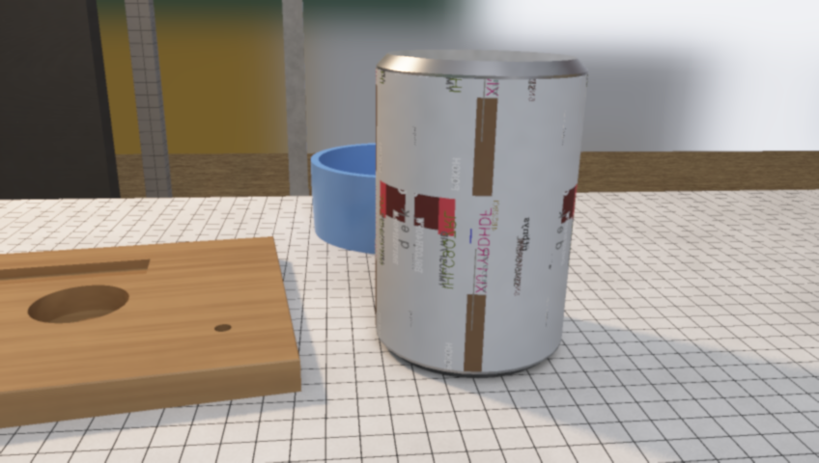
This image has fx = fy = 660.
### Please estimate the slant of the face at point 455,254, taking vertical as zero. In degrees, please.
0

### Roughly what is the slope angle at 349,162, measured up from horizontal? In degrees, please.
90

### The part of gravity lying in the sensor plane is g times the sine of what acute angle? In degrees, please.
72

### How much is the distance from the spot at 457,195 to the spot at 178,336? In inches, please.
4

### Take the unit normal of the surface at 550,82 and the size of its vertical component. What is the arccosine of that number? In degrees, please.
88

